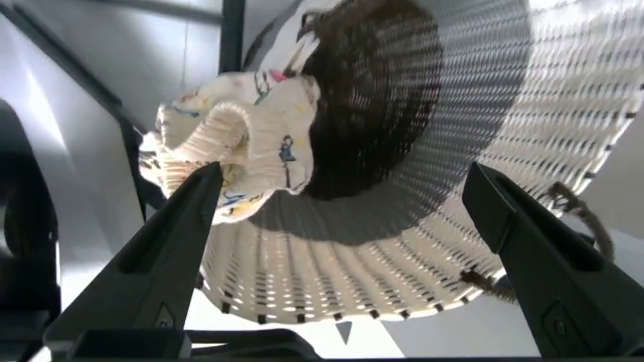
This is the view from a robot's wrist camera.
Q1. does point (44, 72) sit closer to the lens than point (99, 263) does
True or false?
A1. true

Q2. Which is nearer to the camera, would you say: point (366, 210) or point (116, 118)? Tell me briefly.
A2. Point (116, 118) is nearer.

Q3. what is distance of point (598, 148) to the camera
Tell me briefly.
A3. Its depth is about 33.8 cm.

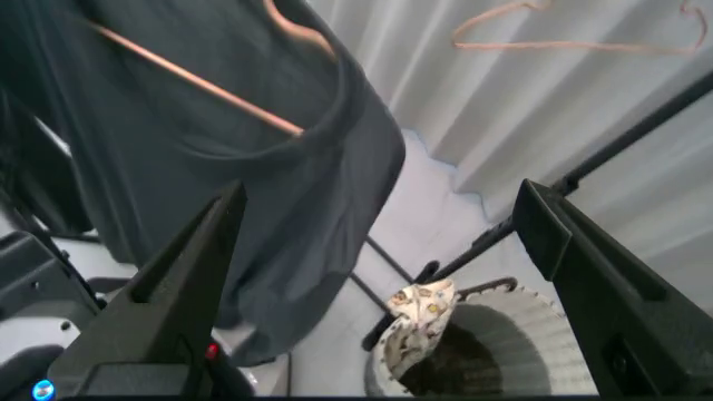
Q4. does point (480, 165) sit closer to the lens than point (576, 145) does
True or false?
A4. false

Q5. Which is nearer to the camera, would you say: point (361, 48) or point (693, 251)? Tell me briefly.
A5. Point (693, 251) is nearer.

Q6. what is distance of point (372, 254) to the camera
Tell me briefly.
A6. Its depth is about 125.0 cm.

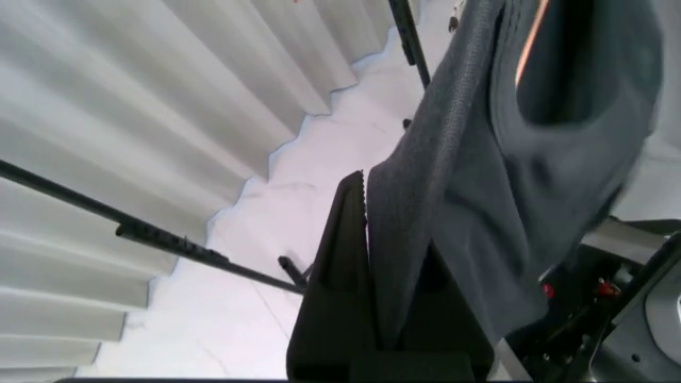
Q7. does point (197, 233) sit closer to the lens than point (575, 306) does
True or false?
A7. false

Q8. Which is nearer to the camera, would you say: point (208, 26) or point (286, 151)? Tell me briefly.
A8. Point (208, 26) is nearer.

Q9. what is distance of point (160, 213) to the camera
Tell me briefly.
A9. Its depth is about 134.9 cm.

